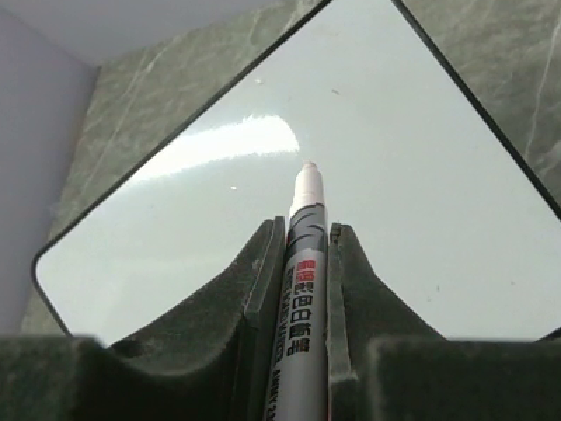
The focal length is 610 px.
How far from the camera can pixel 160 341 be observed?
8.1 centimetres

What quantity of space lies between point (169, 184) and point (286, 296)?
0.413 m

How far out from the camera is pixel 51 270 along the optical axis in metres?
0.584

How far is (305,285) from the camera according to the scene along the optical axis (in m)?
0.118

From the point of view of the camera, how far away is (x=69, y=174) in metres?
0.970

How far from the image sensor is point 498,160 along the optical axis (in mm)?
420

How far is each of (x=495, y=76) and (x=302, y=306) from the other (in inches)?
20.07

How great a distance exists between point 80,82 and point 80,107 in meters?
0.044

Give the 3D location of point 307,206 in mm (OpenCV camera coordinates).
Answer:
(7, -1, 153)

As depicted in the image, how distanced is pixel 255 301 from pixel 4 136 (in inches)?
37.17

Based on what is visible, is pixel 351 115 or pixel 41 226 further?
pixel 41 226

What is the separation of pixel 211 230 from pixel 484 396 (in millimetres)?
481

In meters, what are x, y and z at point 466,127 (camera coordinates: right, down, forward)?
(0.134, -0.060, 0.425)

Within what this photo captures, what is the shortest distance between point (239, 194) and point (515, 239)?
21.6 centimetres

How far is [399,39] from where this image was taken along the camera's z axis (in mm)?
433

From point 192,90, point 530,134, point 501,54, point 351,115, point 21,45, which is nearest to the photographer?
point 351,115

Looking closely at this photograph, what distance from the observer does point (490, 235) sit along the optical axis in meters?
0.432

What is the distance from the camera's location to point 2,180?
0.931m

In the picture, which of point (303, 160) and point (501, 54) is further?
point (501, 54)

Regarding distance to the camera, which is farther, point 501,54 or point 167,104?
point 167,104

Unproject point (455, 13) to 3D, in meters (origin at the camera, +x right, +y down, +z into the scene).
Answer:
(0.183, -0.206, 0.610)

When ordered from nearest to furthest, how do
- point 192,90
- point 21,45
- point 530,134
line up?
point 530,134 → point 192,90 → point 21,45

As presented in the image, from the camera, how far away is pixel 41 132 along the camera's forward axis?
3.235 feet
